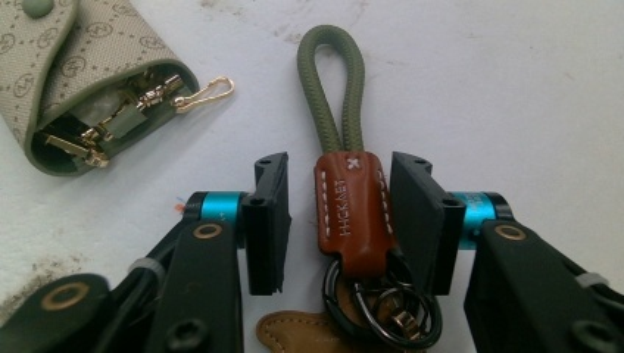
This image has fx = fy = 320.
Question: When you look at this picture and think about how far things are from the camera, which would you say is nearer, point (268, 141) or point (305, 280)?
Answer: point (305, 280)

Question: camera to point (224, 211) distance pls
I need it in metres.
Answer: 0.078

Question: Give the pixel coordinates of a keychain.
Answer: (352, 205)

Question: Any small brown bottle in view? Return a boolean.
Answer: false

